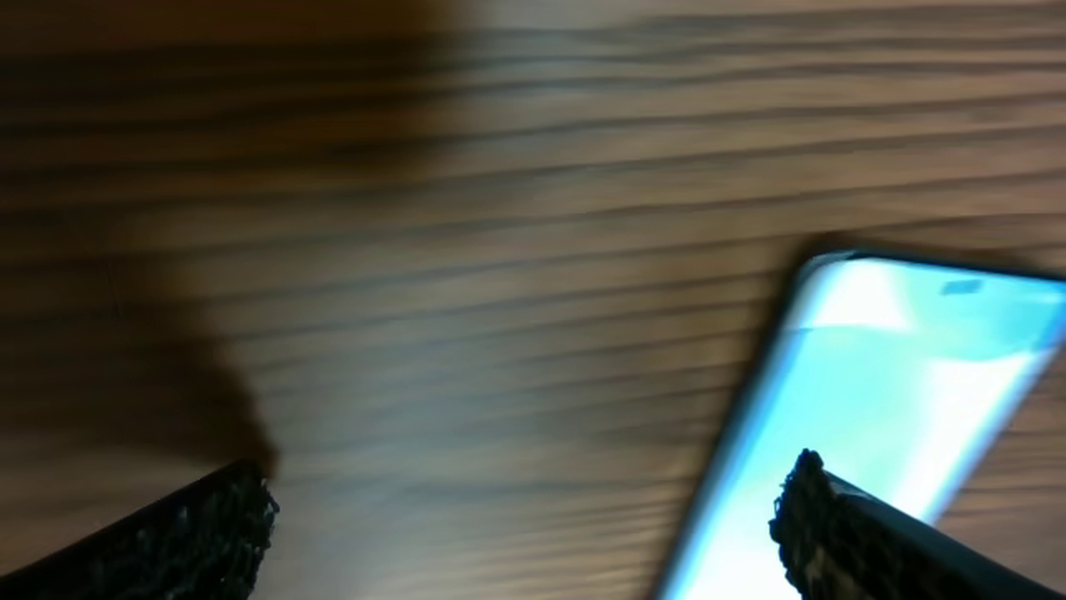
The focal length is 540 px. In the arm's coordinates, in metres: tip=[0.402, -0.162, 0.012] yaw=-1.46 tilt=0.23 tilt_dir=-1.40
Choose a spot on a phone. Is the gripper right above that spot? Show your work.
Phone: at (908, 352)
Spot straight below the gripper: (509, 427)
Gap right in the image ≈ 0.086 m
Gap up in the image ≈ 0.013 m
Image right, in the arm's axes = (cos(yaw), sin(yaw)) = (cos(-1.46), sin(-1.46)) = (0.111, -0.994)
Image up, in the arm's axes = (-sin(yaw), cos(yaw)) = (0.994, 0.111)
Move = gap right × image right + gap up × image up = 0.086 × (0.111, -0.994) + 0.013 × (0.994, 0.111) = (0.022, -0.084) m
Target = tip + move = (0.402, -0.162) + (0.022, -0.084) = (0.424, -0.246) m
Distance to move = √(0.022² + (-0.084)²) = 0.087 m
Lined up (within 0.02 m)? 0.087 ≥ 0.02, so no
